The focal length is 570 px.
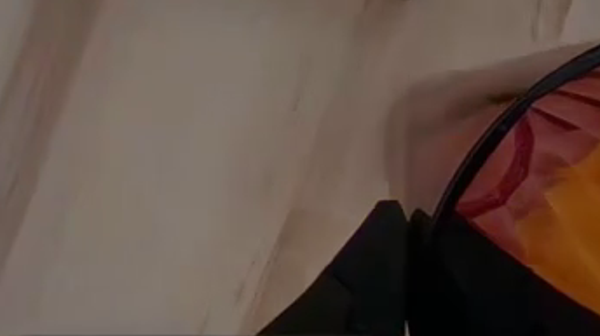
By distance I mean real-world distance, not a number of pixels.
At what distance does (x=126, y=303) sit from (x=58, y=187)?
0.200 ft

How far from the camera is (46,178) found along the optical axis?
267 millimetres

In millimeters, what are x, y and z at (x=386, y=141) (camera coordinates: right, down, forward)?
(41, -12, 264)

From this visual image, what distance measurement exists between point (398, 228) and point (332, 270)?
1.8 centimetres

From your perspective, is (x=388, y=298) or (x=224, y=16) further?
(x=224, y=16)

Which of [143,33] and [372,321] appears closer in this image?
[372,321]

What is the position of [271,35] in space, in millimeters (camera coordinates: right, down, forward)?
(-13, -62, 262)

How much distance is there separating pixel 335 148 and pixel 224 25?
0.077m

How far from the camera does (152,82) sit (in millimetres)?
264

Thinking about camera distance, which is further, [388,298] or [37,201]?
[37,201]

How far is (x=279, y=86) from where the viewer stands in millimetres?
264

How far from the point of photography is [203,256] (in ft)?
0.880

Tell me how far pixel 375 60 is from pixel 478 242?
0.622 ft

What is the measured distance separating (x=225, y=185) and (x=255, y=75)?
5.2 cm

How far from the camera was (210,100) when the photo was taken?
0.867 feet

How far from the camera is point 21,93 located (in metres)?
0.265

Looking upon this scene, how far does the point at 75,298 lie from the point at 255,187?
0.094 metres

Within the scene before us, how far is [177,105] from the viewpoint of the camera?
26.5 cm

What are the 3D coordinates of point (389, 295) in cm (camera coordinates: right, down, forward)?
(1.1, 1.6, 6.9)

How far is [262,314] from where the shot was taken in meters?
0.270

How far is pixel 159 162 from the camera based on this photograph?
10.48 inches
